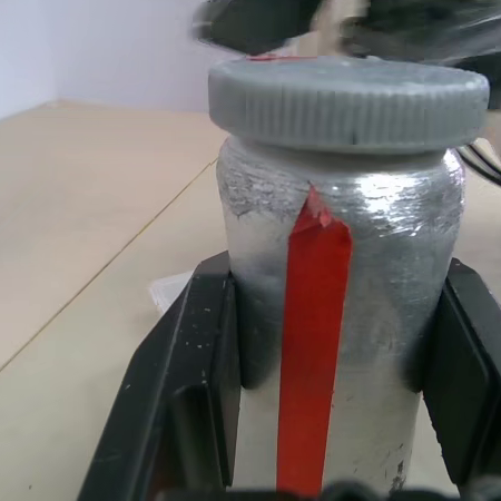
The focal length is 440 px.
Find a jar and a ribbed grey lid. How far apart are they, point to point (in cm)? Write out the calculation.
Jar: pixel (364, 130), depth ≈ 5.7 cm
Ribbed grey lid: pixel (334, 105), depth ≈ 5.7 cm
Gap across the image ≈ 0.5 cm
Depth gap = 5.7 - 5.7 = 0.0 cm
Straight-line distance = √(gap across the image² + depth gap²) = √(0.5² + 0.0²) = 0.5 cm
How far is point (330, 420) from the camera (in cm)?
7.7
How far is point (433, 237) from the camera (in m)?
0.066
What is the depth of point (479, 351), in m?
0.063
